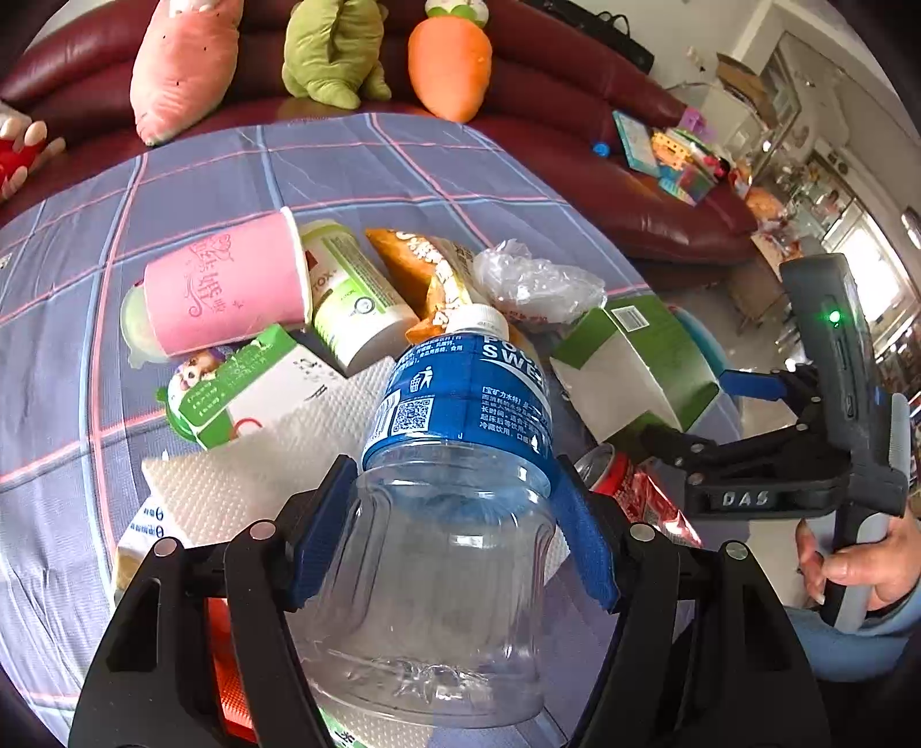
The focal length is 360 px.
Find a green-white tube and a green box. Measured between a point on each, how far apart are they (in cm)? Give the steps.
Green-white tube: pixel (352, 294), depth ≈ 17.7 cm
Green box: pixel (651, 358), depth ≈ 19.3 cm
Difference across the image ≈ 17.7 cm
Depth difference = 19.3 − 17.7 = 1.6 cm
Distance = √(difference across the image² + depth difference²) = √(17.7² + 1.6²) = 17.8 cm
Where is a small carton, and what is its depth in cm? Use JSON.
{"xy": [243, 381], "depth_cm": 14.8}
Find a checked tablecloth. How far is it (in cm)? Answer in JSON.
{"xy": [346, 162], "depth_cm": 34.0}
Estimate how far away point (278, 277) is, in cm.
15.9
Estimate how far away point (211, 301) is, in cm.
14.5
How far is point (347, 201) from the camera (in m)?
0.30
